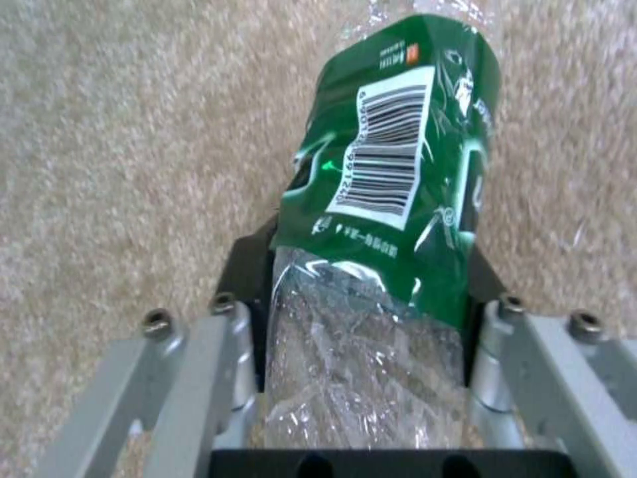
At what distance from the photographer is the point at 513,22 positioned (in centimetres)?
14.8

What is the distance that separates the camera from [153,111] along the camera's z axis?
18.6 centimetres
